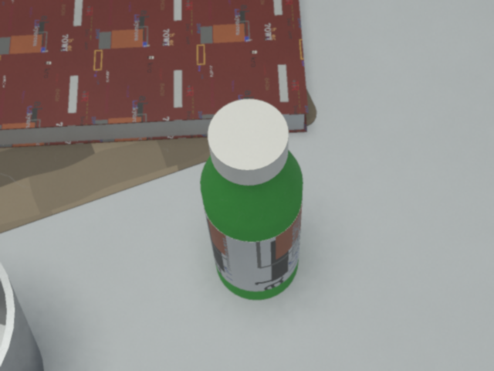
which one closer to camera, the bottle located at (x=252, y=199) or pixel (x=205, y=151)?
A) pixel (x=205, y=151)
B) the bottle located at (x=252, y=199)
Answer: B) the bottle located at (x=252, y=199)
Say the depth of pixel (x=225, y=51).
A) 72.3 cm
B) 113.8 cm
C) 29.3 cm
D) 46.0 cm
Answer: D) 46.0 cm
So how far away from us is pixel (x=222, y=182) in this picture?
A) 32.2 cm
B) 54.6 cm
Answer: A) 32.2 cm
So how far away from us is pixel (x=107, y=58) in this picture?
A) 23.8 cm
B) 46.1 cm
Answer: B) 46.1 cm
What depth would a depth sensor at the camera report for pixel (x=132, y=114)?
A) 44.5 cm
B) 86.1 cm
C) 23.0 cm
D) 166.6 cm
Answer: A) 44.5 cm
